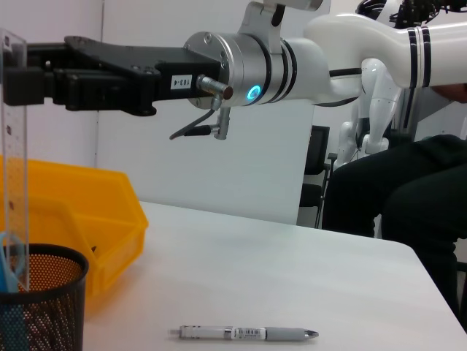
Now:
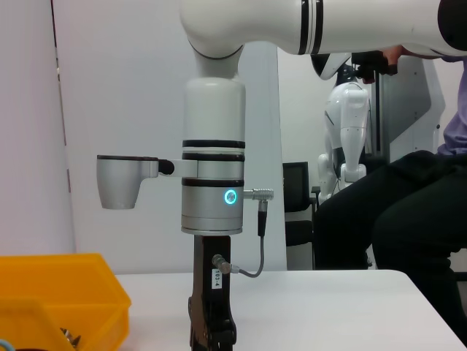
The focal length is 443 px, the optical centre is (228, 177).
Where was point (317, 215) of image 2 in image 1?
[332, 179]
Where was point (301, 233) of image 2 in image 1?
[310, 196]
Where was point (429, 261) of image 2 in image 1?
[434, 242]
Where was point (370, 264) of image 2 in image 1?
[374, 235]
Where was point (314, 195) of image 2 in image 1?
[329, 161]
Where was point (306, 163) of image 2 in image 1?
[328, 128]
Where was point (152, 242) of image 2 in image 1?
[171, 175]
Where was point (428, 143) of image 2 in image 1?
[457, 129]
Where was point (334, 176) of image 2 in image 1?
[354, 146]
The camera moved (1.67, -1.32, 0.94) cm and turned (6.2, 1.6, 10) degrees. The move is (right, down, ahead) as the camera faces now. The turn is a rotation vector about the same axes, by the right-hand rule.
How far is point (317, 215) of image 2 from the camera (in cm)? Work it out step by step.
In image 1: (332, 179)
Lens distortion: small
With the camera's turn undone = (332, 179) rotated by (-6.2, -1.6, -10) degrees = (322, 210)
Parallax in x = 322 - 317 = 5 px, too small to triangulate
Depth by eye ~ 127.5 cm
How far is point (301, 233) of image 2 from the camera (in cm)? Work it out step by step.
In image 1: (310, 196)
Lens distortion: small
With the camera's turn undone = (310, 196) rotated by (-6.2, -1.6, -10) degrees = (304, 230)
Parallax in x = 304 - 301 = 3 px, too small to triangulate
Depth by eye ~ 262.2 cm
